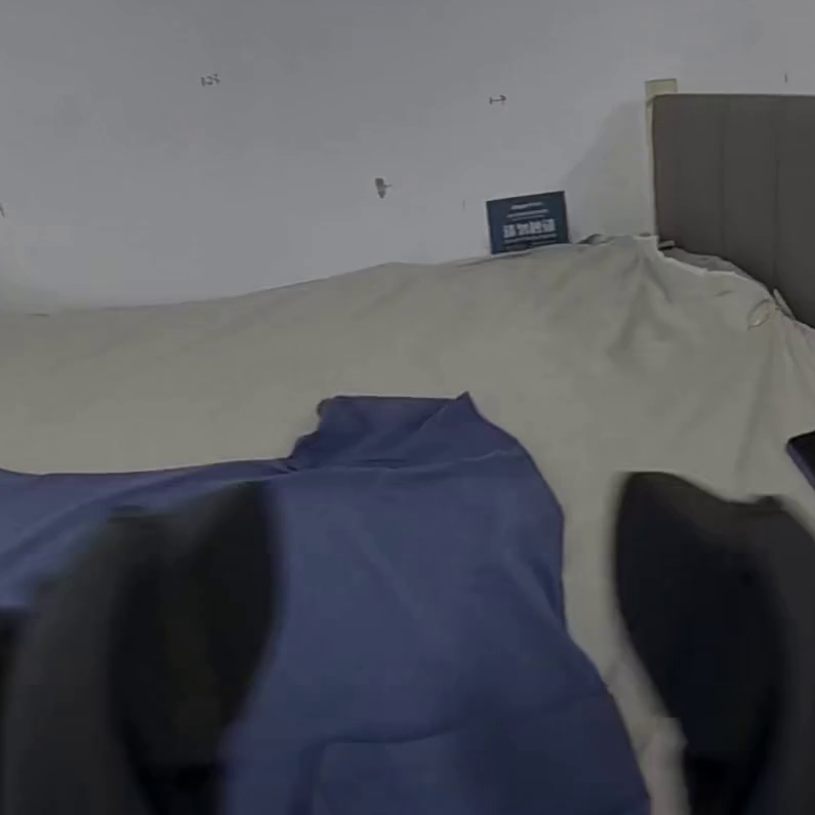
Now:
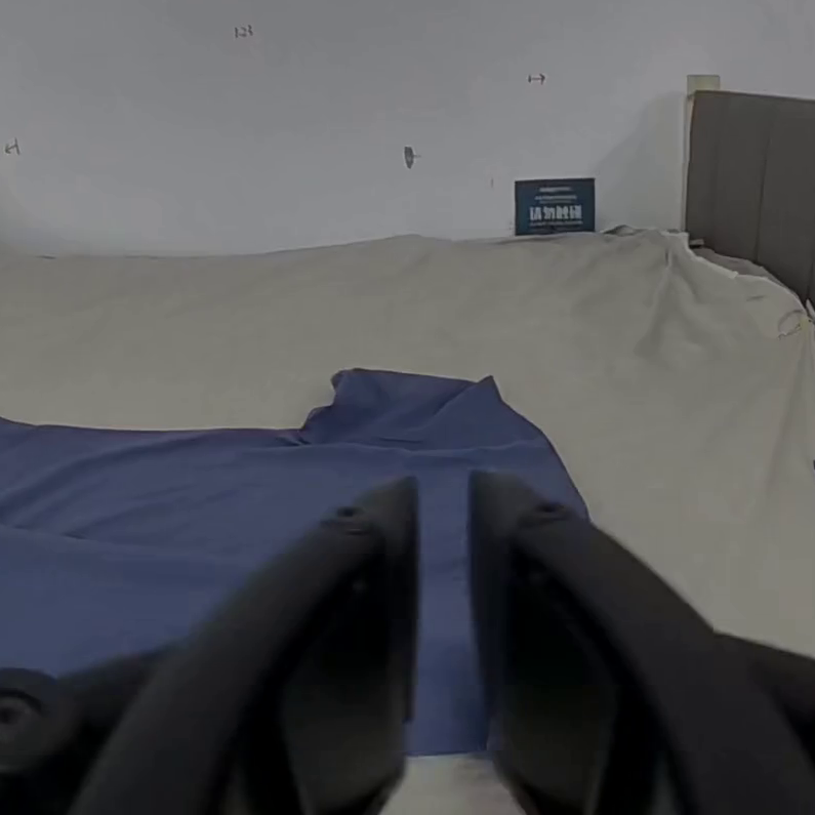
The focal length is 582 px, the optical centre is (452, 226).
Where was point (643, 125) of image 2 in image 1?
[606, 134]
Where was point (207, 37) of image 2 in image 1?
[175, 88]
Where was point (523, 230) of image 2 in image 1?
[499, 248]
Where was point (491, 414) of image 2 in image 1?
[468, 428]
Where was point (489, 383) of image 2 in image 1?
[466, 399]
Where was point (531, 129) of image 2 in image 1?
[497, 149]
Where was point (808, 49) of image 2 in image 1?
[763, 43]
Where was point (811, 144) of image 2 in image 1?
[763, 137]
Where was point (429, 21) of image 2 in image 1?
[387, 53]
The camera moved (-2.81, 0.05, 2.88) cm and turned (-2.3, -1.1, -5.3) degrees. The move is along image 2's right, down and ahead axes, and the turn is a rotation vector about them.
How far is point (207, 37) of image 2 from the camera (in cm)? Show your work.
Match in image 1: (175, 88)
Lens distortion: too large to triangulate
Depth by eye: about 112.4 cm
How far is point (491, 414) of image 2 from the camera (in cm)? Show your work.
Match in image 1: (468, 428)
Lens distortion: small
Without the rotation = (468, 428) rotated by (2.3, 1.1, 5.3) degrees = (461, 403)
Shift in x = 461 - 491 = -30 px
Pixels from centre = 461 - 452 = 9 px
Depth = (focal length * move right - pixels from centre * move ahead) / shift = (582 * (-2.81) - 9 * 2.88) / (-30) = (-1635.42 - 25.92) / (-30) = -1661.34 / (-30) = 55.4 cm
